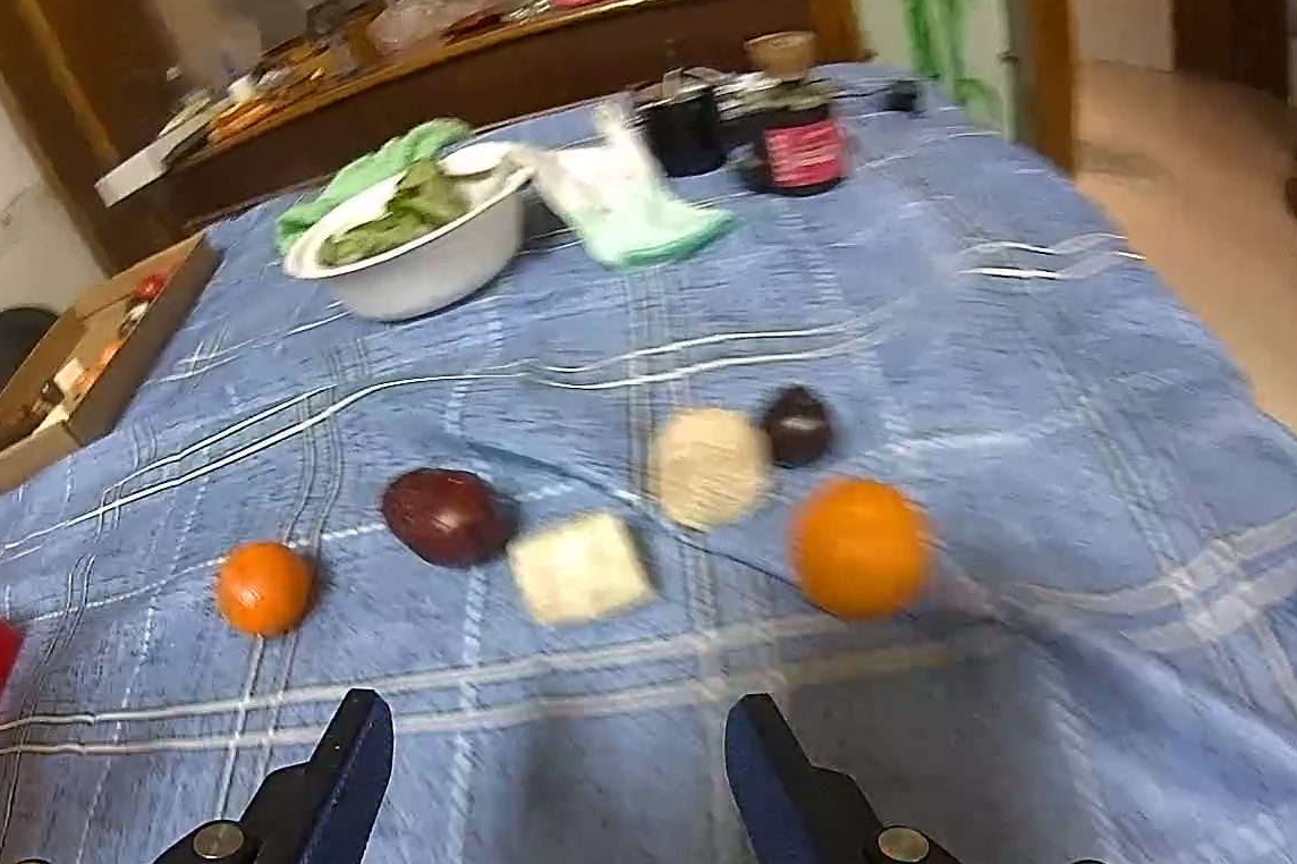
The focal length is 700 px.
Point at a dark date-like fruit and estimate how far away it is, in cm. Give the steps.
Location: (449, 515)
Edge pixels: (443, 566), (448, 470)
Span in pixels = √((448 − 443)² + (566 − 470)²) = 96 px
Real span ≈ 3.1 cm
Depth = focal length × real span ÷ span in pixels = 700 × 3.1 ÷ 96 = 22.6 cm
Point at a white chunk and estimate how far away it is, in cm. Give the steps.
Location: (581, 566)
Edge pixels: (521, 592), (636, 549)
Span in pixels = √((636 − 521)² + (592 − 549)²) = 123 px
Real span ≈ 3.4 cm
Depth = focal length × real span ÷ span in pixels = 700 × 3.4 ÷ 123 = 19.3 cm
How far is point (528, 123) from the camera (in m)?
0.536
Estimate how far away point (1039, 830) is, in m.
0.116
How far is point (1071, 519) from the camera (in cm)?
16.1
